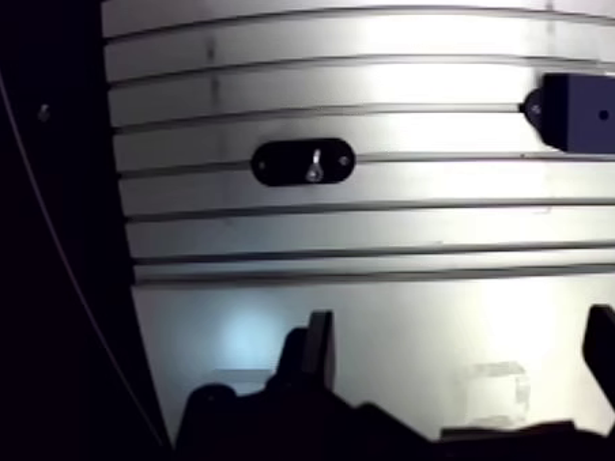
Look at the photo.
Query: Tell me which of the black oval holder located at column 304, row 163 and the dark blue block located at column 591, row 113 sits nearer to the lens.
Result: the dark blue block
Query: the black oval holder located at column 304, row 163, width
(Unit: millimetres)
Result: 45 millimetres
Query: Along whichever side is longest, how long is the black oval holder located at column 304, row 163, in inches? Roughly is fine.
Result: 4 inches
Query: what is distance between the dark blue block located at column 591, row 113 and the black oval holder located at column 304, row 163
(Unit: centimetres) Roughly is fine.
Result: 28 centimetres
